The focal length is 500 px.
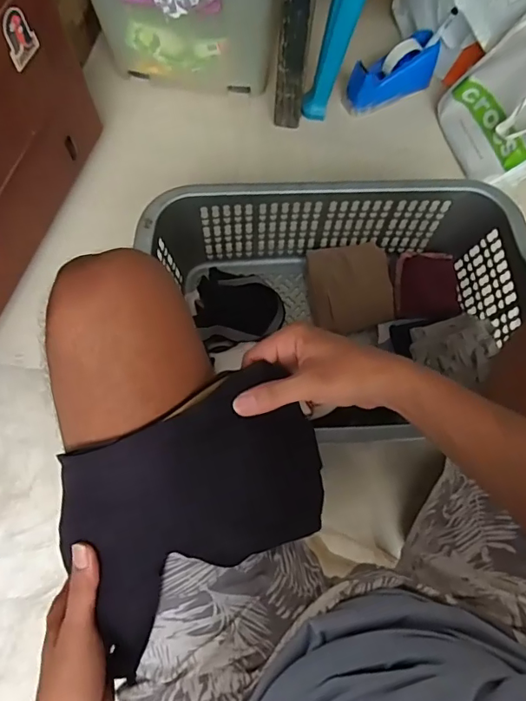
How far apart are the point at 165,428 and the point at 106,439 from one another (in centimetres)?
4.4

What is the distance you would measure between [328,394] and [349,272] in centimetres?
57.0

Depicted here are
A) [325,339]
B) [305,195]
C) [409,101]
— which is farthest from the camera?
[409,101]

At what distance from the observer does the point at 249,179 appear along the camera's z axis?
1.217 metres

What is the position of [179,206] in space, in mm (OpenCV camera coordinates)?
(-150, -258, 894)

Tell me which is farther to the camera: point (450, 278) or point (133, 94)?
point (133, 94)

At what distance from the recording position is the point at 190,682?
0.359 m

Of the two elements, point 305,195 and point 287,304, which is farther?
point 287,304

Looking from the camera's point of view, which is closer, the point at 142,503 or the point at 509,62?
the point at 142,503

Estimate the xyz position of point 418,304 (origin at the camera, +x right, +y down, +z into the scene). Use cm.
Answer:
(29.0, -8.6, 92.6)

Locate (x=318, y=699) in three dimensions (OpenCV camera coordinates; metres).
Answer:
(0.035, 0.224, 0.320)

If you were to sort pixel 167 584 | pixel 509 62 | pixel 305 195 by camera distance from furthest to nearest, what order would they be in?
1. pixel 509 62
2. pixel 305 195
3. pixel 167 584

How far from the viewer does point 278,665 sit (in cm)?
37.2

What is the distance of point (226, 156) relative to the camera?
1186 millimetres

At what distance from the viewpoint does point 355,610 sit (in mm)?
391

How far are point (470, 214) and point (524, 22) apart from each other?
13.28 inches

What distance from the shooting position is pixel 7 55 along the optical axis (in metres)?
0.702

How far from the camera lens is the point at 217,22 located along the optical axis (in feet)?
3.106

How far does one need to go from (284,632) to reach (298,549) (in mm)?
80

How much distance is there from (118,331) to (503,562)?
37.9 centimetres

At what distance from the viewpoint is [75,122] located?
35.70 inches

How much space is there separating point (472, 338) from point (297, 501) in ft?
1.790

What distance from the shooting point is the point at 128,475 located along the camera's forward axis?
36.8 centimetres
